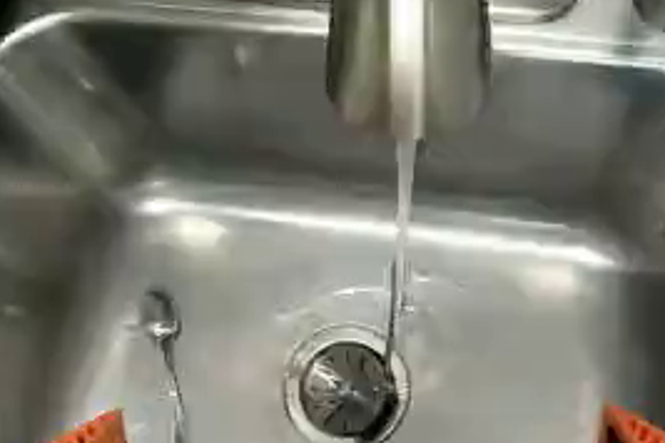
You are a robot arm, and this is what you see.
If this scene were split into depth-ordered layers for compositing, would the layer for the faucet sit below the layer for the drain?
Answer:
No
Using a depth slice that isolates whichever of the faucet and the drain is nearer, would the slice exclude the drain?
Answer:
Yes
